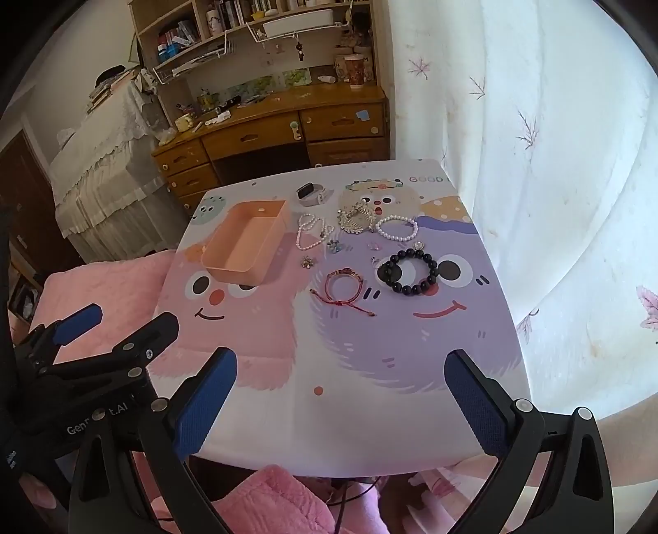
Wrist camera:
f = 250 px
So how far away from us is point column 455, row 405 in this picture, in cm? Roughly is fine. -> about 29 cm
How far does the camera sit from the watch @ column 313, row 193, in cm? Roughly is fine. -> about 56 cm
Work out how far the empty peach box @ column 245, row 245 is from the camera's viewpoint. Give it in cm. Roughly is fine. -> about 49 cm
Estimate the true distance between the watch @ column 313, row 193 and the cartoon-print table @ column 350, row 411. Give it in cm. Roughly is fine. -> about 46 cm
How far off is the cartoon-print table @ column 350, row 411 from whoever took this picture, in cm? Roughly is fine. -> about 30 cm
Between point column 349, row 413 and point column 398, row 339, which is nearer the lens? -> point column 349, row 413
What's the straight distance from point column 270, row 194 over to the empty peach box @ column 245, row 245, in cm? Roughly is fine. -> about 17 cm
